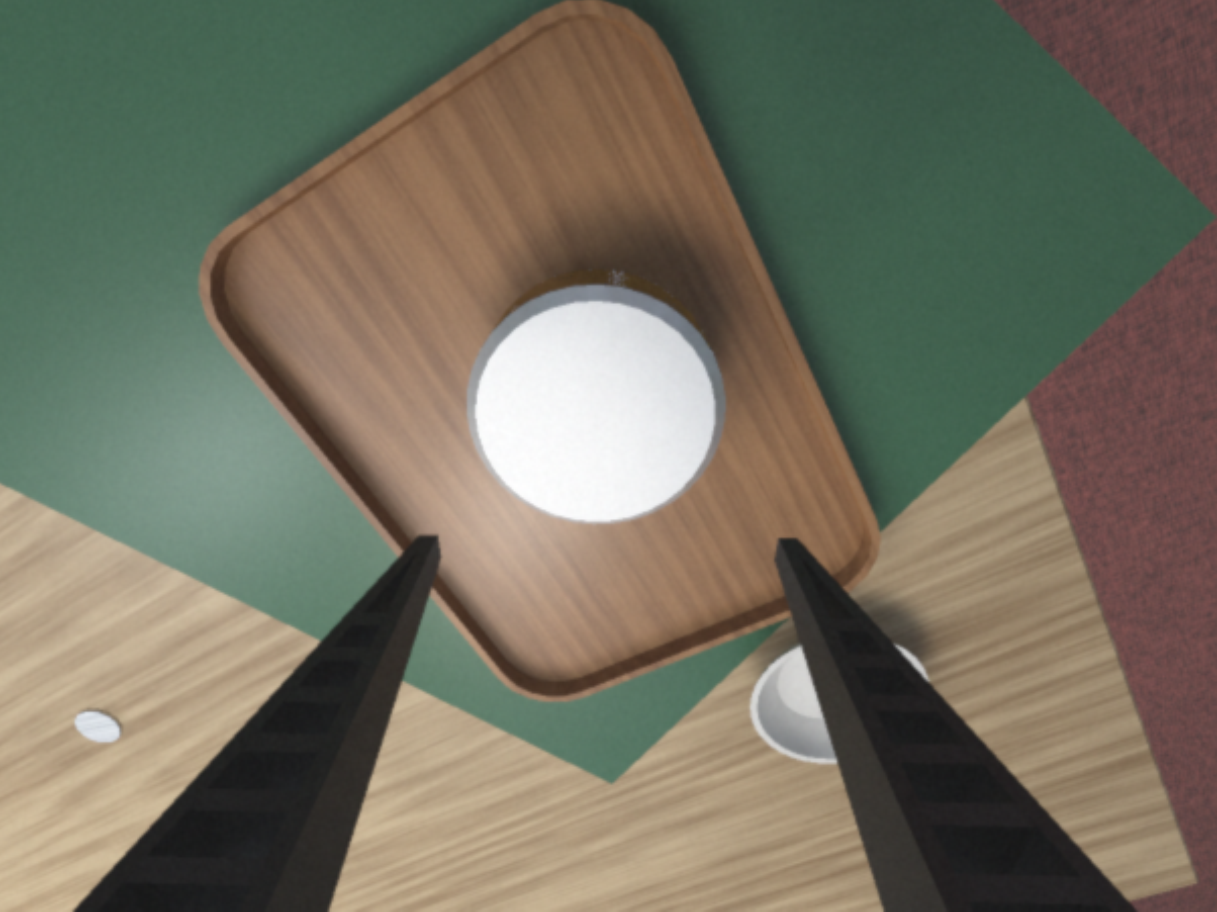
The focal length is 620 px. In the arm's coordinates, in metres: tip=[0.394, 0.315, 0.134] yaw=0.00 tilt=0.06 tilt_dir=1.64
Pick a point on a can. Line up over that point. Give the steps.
Can: pixel (597, 399)
Where the gripper would land: (608, 432)
Gap right in the picture: about -0.003 m
Gap up in the picture: about 0.012 m
Picture right, in the arm's axes = (cos(yaw), sin(yaw)) = (cos(0.00), sin(0.00)) = (1.000, 0.000)
Picture up, in the arm's axes = (-sin(yaw), cos(yaw)) = (0.000, 1.000)
Move = gap right * picture right + gap up * picture up = -0.003 * (1.000, 0.000) + 0.012 * (0.000, 1.000) = (-0.003, 0.012) m
Target = tip + move = (0.394, 0.315) + (-0.003, 0.012) = (0.391, 0.327) m
Length of the move = sqrt((-0.003)^2 + 0.012^2) = 0.012 m
Already lined up (within 0.02 m)? 0.012 < 0.02, so yes
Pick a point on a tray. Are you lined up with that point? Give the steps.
Tray: pixel (429, 278)
Where the gripper would land: (608, 432)
Gap right in the picture: about -0.063 m
Gap up in the picture: about 0.043 m
Picture right, in the arm's axes = (cos(yaw), sin(yaw)) = (cos(0.00), sin(0.00)) = (1.000, 0.000)
Picture up, in the arm's axes = (-sin(yaw), cos(yaw)) = (0.000, 1.000)
Move = gap right * picture right + gap up * picture up = -0.063 * (1.000, 0.000) + 0.043 * (0.000, 1.000) = (-0.063, 0.043) m
Target = tip + move = (0.394, 0.315) + (-0.063, 0.043) = (0.331, 0.358) m
Length of the move = sqrt((-0.063)^2 + 0.043^2) = 0.076 m
Lined up (within 0.02 m)? 0.076 >= 0.02, so no
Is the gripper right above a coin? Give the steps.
Coin: pixel (98, 724)
Where the gripper would land: (608, 432)
Gap right in the picture: about -0.261 m
Gap up in the picture: about -0.185 m
Picture right, in the arm's axes = (cos(yaw), sin(yaw)) = (cos(0.00), sin(0.00)) = (1.000, 0.000)
Picture up, in the arm's axes = (-sin(yaw), cos(yaw)) = (0.000, 1.000)
Move = gap right * picture right + gap up * picture up = -0.261 * (1.000, 0.000) + (-0.185) * (0.000, 1.000) = (-0.261, -0.185) m
Target = tip + move = (0.394, 0.315) + (-0.261, -0.185) = (0.133, 0.130) m
Length of the move = sqrt((-0.261)^2 + (-0.185)^2) = 0.320 m
Lined up (within 0.02 m)? 0.320 >= 0.02, so no
